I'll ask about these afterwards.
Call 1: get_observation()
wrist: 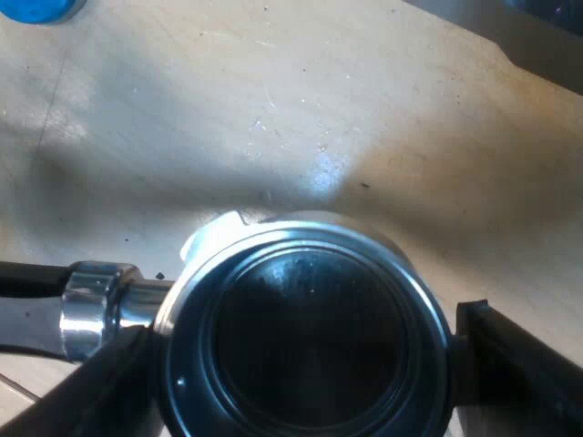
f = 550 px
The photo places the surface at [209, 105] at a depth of 0.244 m.
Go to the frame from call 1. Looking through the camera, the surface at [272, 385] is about 0.127 m away.
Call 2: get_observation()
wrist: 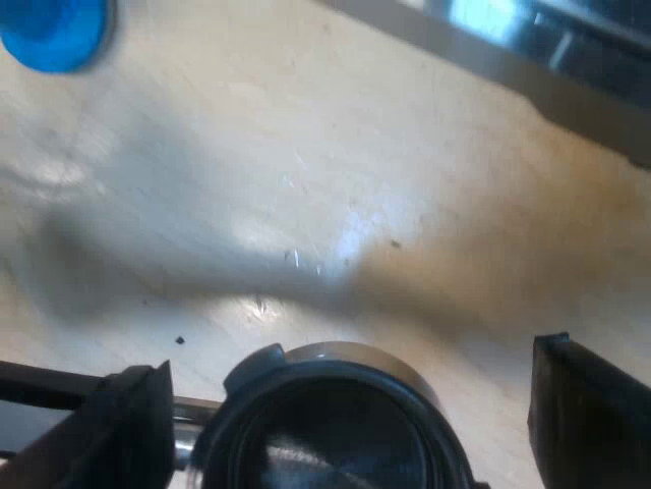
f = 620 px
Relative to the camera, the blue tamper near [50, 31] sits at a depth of 0.245 m.
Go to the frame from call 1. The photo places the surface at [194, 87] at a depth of 0.244 m.
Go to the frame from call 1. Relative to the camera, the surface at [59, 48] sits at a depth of 0.254 m.
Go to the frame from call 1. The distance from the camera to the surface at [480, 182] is 0.225 m.
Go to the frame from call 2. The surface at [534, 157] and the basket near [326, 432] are 0.155 m apart.
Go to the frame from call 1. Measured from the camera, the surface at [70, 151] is 0.261 m away.
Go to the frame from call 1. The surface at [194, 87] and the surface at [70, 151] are 0.068 m apart.
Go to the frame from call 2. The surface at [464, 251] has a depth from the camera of 0.246 m.
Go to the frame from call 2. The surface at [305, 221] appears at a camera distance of 0.257 m.
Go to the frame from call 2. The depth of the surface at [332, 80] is 0.248 m.
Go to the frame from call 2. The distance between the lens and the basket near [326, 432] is 0.123 m.
